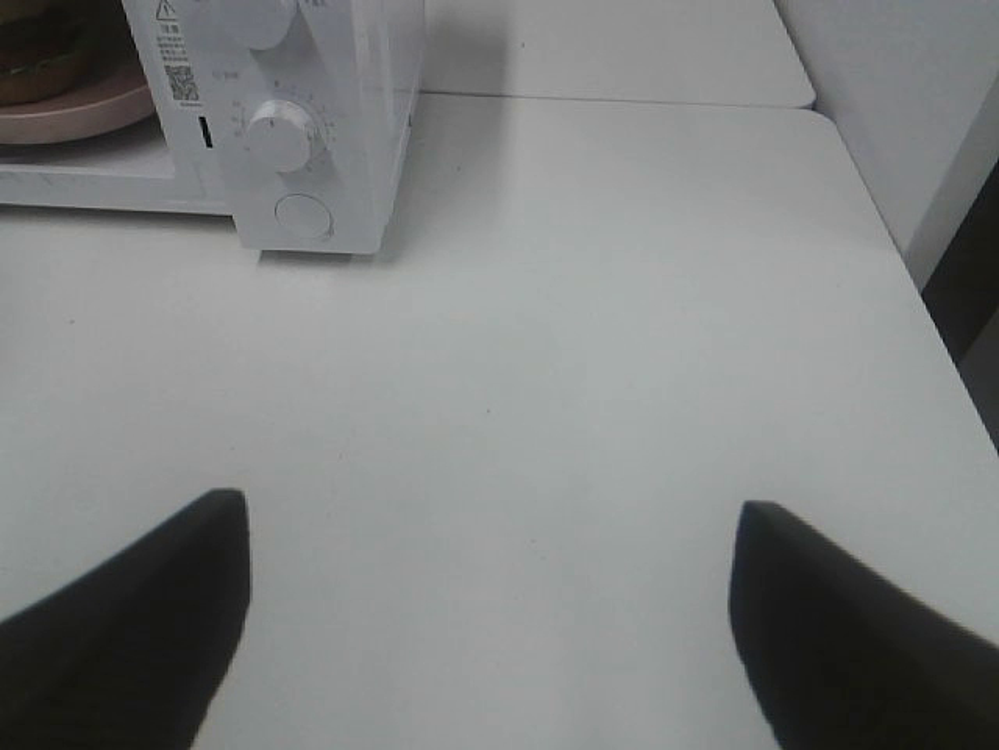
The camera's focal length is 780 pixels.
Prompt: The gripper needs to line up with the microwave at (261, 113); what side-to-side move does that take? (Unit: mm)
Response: left 125

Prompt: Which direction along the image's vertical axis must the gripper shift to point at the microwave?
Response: up

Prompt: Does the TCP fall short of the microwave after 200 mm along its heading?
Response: Yes

